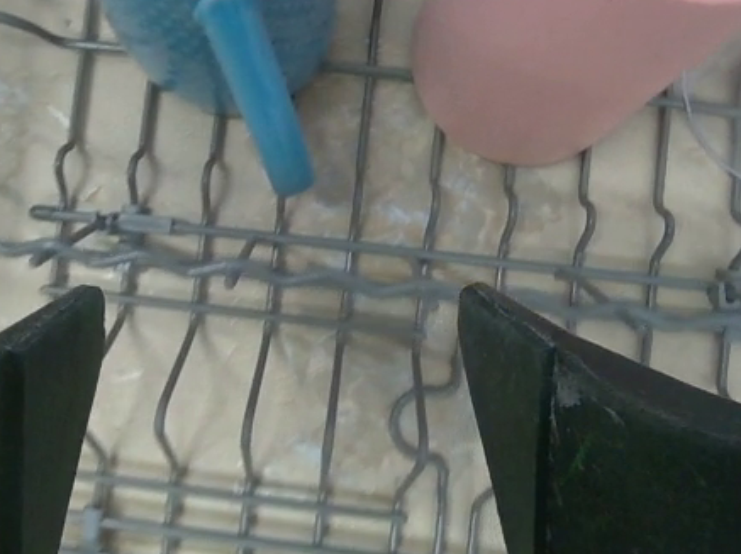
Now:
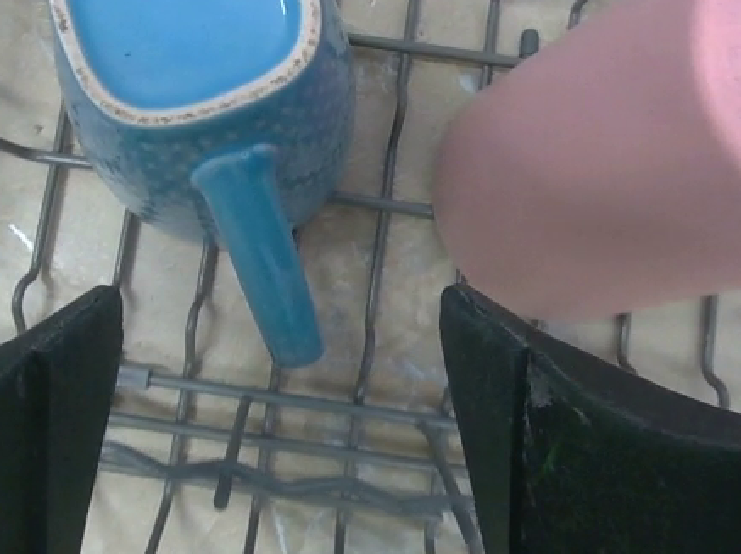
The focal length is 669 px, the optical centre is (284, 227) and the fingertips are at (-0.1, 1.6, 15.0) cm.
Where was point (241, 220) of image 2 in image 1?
[237, 52]
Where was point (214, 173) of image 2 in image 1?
[211, 7]
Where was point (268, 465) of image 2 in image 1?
[277, 297]
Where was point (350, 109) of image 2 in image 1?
out of view
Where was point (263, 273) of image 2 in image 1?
[258, 98]
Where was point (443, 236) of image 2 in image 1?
[422, 97]
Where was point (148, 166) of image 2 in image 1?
[159, 5]
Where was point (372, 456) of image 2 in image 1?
[366, 285]
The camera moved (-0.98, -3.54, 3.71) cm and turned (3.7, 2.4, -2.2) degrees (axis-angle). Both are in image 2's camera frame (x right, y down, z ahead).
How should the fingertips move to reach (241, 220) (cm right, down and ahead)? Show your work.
Same point in image 1: (237, 52)
Lens distortion: small
Corrected for the turn = (237, 52) rotated by (-3.7, -2.4, 2.2) degrees = (216, 95)
Disparity in y = 95 - 220 = -125 px
Pixels from centre = 95 - 227 = -132 px
Depth = (focal length * move down - pixels from centre * move ahead) / disparity = (669 * (-3.54) - (-132) * 3.71) / (-125) = (-2368.26 - (-489.72)) / (-125) = -1878.54 / (-125) = 15.0 cm
Right of the camera = (x - centre x) * depth / focal length = (241 - 284) * 15.0 / 669 = -1.0 cm
Down from the camera = (y - centre y) * depth / focal length = (220 - 227) * 15.0 / 669 = -0.2 cm
Offset = (right, down, depth) - fingertips = (-1.0, -0.2, 15.0) - (-0.1, 1.6, 15.0) = (-0.9, -1.8, 0.0) cm
If I closed now, would that point be between the fingertips? maybe
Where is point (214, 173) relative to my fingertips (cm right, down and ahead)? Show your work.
Same point in image 1: (211, 7)
Lens distortion: small
Corrected for the turn = (211, 7) rotated by (-3.7, -2.4, 2.2) degrees = (192, 50)
Disparity in y = 50 - 173 = -123 px
Pixels from centre = 50 - 227 = -177 px
Depth = (focal length * move down - pixels from centre * move ahead) / disparity = (669 * (-3.54) - (-177) * 3.71) / (-123) = (-2368.26 - (-656.67)) / (-123) = -1711.59 / (-123) = 13.9 cm
Right of the camera = (x - centre x) * depth / focal length = (214 - 284) * 13.9 / 669 = -1.5 cm
Down from the camera = (y - centre y) * depth / focal length = (173 - 227) * 13.9 / 669 = -1.1 cm
Offset = (right, down, depth) - fingertips = (-1.5, -1.1, 13.9) - (-0.1, 1.6, 15.0) = (-1.4, -2.7, -1.1) cm
If I closed now, would that point be between the fingertips? no
